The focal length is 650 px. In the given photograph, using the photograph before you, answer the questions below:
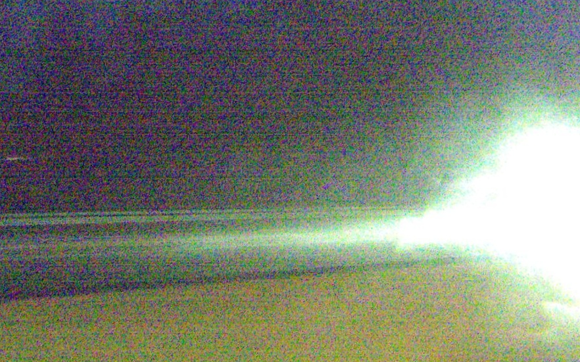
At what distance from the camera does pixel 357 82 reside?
6450 cm

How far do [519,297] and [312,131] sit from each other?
1563 inches

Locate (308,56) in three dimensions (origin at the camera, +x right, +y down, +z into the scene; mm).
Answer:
(1161, -7960, 43361)

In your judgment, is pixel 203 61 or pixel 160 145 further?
pixel 203 61

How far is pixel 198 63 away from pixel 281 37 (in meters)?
6.39

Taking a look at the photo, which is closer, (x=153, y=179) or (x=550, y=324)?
(x=550, y=324)

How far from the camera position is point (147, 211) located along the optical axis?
104 feet

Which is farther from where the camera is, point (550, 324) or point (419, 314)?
point (550, 324)

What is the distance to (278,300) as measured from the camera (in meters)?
3.52

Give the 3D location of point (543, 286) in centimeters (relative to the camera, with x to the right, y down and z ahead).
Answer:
(182, 73, 503)

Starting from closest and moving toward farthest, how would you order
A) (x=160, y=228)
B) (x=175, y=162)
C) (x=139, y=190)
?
(x=160, y=228) < (x=139, y=190) < (x=175, y=162)

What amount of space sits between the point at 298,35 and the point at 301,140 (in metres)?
8.57

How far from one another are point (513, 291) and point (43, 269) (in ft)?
35.8

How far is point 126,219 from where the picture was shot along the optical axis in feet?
103

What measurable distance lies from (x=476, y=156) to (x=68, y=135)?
41603 millimetres

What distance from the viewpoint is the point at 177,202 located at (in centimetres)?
3612

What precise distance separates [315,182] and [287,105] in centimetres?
565

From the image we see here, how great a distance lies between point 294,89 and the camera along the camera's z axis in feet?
164

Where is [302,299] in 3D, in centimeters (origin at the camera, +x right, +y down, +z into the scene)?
(6, 63, 366)

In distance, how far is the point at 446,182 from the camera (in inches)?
2286

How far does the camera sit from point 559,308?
16.7ft

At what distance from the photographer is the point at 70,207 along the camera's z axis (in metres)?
29.2

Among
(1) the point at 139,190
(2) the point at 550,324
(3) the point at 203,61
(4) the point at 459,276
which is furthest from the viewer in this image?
(3) the point at 203,61
